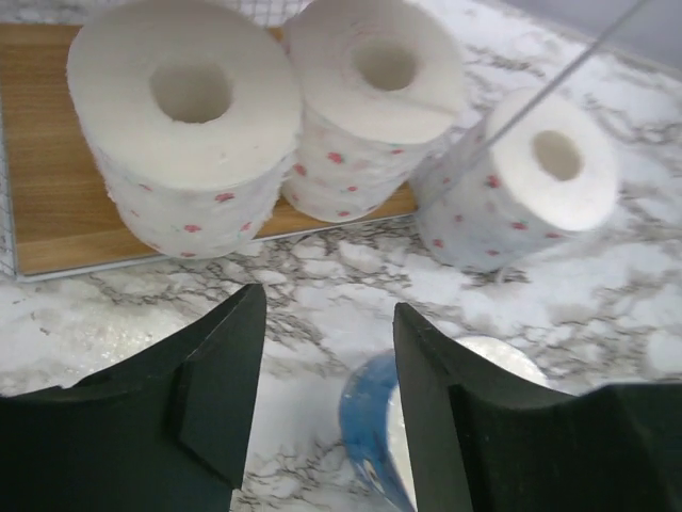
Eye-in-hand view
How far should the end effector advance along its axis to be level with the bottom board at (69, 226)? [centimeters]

11.3 centimeters

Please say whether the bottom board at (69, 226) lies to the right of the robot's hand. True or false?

False

